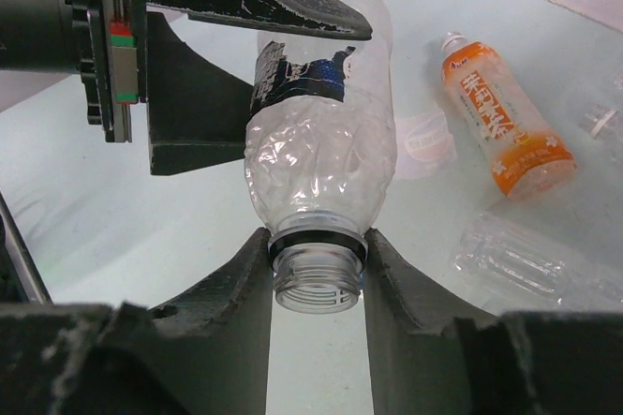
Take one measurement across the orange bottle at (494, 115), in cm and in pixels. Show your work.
Physical size ~ 5.9 cm
Endpoints: (470, 129), (527, 98)
Apparent size = sqrt((527 - 470)**2 + (129 - 98)**2) = 65 px
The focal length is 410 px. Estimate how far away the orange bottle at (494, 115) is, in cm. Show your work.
Distance from the camera = focal length * physical size / apparent size = 410 * 5.9 / 65 = 37.2 cm
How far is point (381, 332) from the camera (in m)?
0.096
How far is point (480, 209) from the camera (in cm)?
39.0
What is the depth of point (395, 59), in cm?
51.6
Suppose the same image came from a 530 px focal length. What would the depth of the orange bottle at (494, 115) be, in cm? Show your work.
Distance from the camera = focal length * physical size / apparent size = 530 * 5.9 / 65 = 48.1 cm
